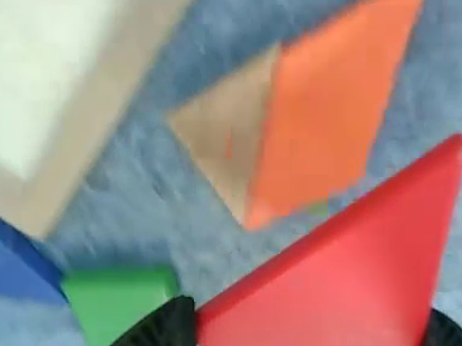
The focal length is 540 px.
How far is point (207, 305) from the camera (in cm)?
11.6
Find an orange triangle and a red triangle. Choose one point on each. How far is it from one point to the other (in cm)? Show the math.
Orange triangle: at (335, 77), depth ≈ 11.8 cm
Red triangle: at (318, 332), depth ≈ 11.2 cm
Difference across the image ≈ 5.5 cm
Depth difference = 11.8 − 11.2 = 0.6 cm
Distance = √(difference across the image² + depth difference²) = √(5.5² + 0.6²) = 5.5 cm
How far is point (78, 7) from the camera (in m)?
0.126
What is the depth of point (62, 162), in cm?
14.4
